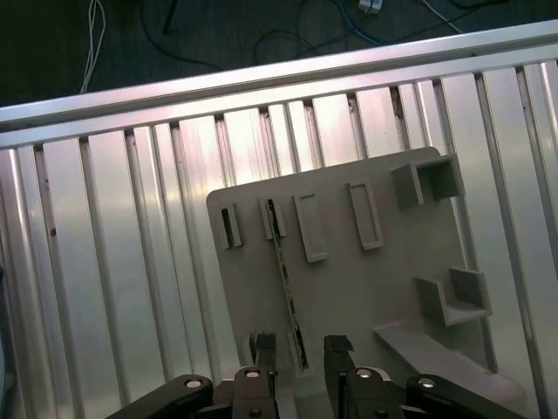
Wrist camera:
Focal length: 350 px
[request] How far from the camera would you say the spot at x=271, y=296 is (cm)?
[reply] 29.0 centimetres.
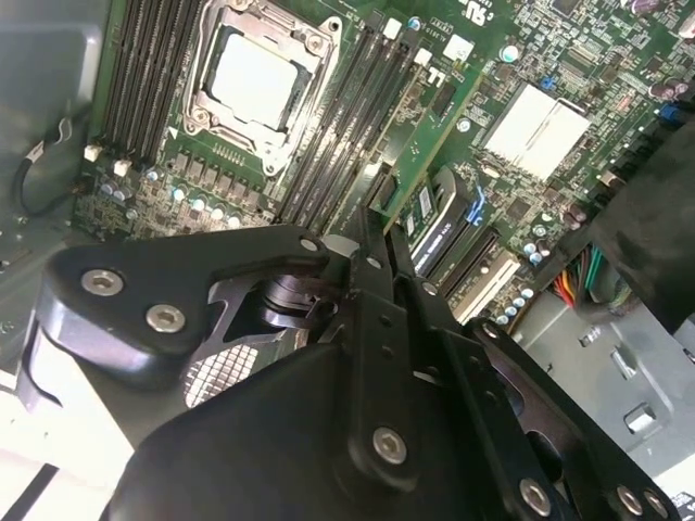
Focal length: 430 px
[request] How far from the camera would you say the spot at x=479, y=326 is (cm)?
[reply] 12.4 centimetres.
